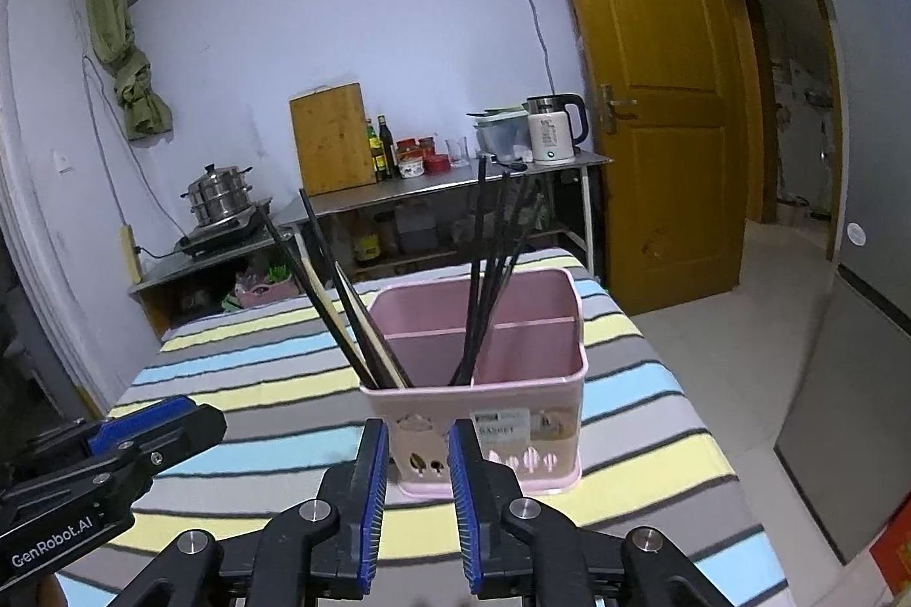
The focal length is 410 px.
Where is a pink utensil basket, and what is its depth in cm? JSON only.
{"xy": [522, 401], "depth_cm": 23.9}
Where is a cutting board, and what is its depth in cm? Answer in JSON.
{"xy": [328, 119], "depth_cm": 147.1}
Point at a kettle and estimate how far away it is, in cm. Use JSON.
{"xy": [554, 140], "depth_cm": 115.9}
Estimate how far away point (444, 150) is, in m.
1.577
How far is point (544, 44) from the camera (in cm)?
135.4
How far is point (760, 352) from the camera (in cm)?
120.1
